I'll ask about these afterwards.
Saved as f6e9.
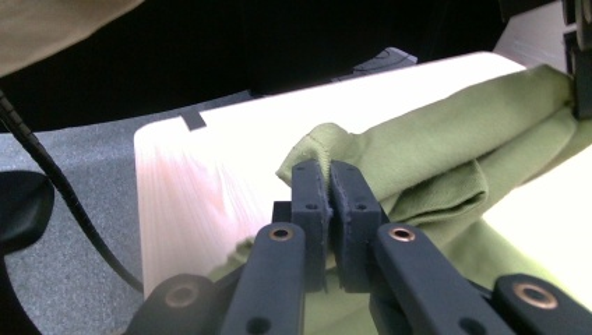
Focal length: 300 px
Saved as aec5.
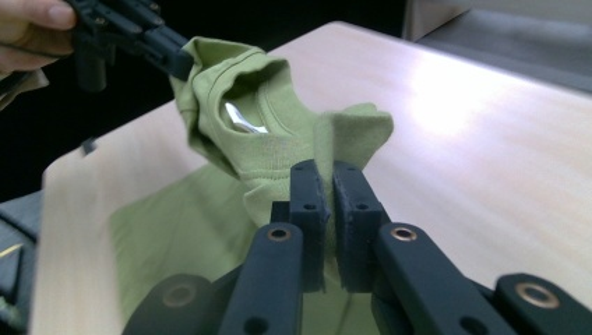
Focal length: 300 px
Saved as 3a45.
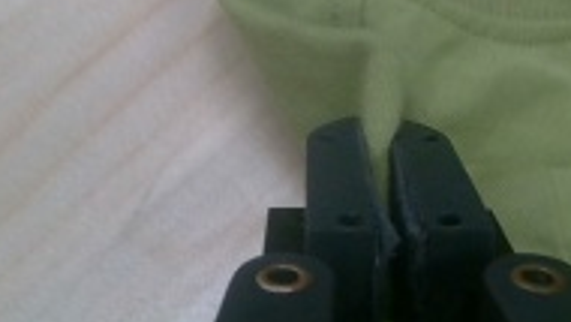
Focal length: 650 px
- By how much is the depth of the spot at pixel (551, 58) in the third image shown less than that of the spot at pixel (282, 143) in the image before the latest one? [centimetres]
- 5.1 centimeters
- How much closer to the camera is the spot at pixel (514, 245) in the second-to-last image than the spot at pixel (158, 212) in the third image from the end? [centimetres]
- 4.0 centimeters
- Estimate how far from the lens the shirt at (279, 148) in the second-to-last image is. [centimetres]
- approximately 17.7 centimeters
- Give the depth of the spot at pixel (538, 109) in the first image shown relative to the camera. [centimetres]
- approximately 14.9 centimeters
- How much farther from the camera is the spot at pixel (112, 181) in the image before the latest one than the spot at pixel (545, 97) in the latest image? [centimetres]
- 30.2 centimeters
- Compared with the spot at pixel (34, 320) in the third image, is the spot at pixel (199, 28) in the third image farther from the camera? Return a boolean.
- true
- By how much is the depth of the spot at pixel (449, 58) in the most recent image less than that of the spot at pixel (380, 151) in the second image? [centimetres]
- 22.5 centimeters
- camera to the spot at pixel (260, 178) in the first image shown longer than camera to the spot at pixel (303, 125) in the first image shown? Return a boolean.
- false
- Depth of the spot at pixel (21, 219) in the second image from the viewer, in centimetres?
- approximately 130.0 centimeters
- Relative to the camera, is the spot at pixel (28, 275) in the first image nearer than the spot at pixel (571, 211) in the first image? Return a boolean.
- false
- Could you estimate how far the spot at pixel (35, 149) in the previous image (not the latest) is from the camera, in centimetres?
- approximately 113.5 centimeters
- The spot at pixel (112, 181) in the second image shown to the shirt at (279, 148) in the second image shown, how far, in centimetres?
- approximately 35.0 centimeters
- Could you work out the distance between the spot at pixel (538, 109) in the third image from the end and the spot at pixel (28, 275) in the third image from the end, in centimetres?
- approximately 127.5 centimeters
